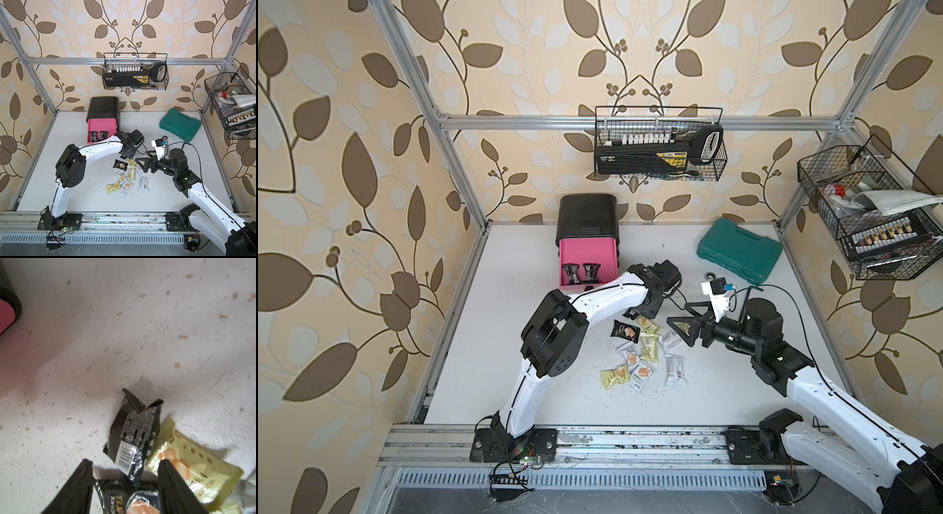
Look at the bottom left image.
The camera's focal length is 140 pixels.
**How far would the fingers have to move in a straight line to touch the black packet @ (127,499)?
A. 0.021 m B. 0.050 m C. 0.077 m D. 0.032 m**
C

